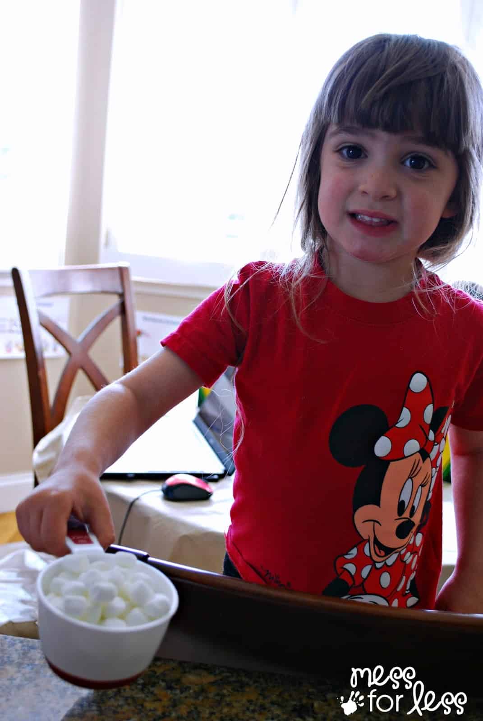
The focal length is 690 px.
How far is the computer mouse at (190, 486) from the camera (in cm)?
127.1
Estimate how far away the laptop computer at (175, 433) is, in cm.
150.1
